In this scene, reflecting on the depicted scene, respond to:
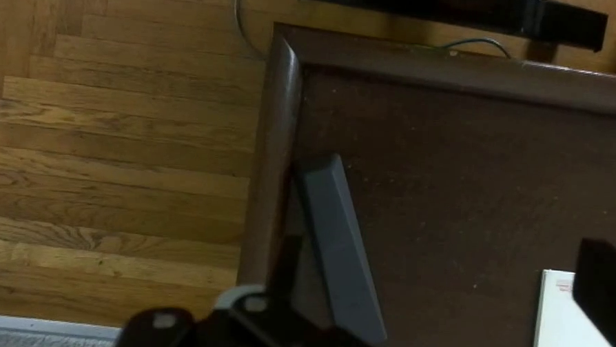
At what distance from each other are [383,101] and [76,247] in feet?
3.169

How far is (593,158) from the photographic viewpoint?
0.452 metres

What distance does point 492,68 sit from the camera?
1.463ft

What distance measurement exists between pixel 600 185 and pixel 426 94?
182 millimetres

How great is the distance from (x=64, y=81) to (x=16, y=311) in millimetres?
541

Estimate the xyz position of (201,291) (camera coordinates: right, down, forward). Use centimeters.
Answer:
(-24.3, 27.1, 117.0)

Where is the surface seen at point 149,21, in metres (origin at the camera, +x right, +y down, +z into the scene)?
(-0.345, -0.331, 1.150)

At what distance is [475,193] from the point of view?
46.1 cm

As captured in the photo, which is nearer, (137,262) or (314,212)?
(314,212)

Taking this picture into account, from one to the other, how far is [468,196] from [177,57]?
85.8 centimetres

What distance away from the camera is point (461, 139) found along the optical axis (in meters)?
0.461

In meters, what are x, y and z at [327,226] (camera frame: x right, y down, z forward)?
(0.018, 0.047, 0.446)

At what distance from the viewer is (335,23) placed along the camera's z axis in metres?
1.103

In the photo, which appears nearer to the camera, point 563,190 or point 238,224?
point 563,190

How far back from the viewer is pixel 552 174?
455 mm

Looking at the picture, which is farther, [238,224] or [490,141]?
[238,224]

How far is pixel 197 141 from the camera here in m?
1.152

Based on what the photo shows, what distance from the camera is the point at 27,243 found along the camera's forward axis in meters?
1.196

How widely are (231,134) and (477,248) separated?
0.770 meters

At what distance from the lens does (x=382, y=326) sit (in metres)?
0.449

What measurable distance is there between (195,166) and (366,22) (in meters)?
0.492
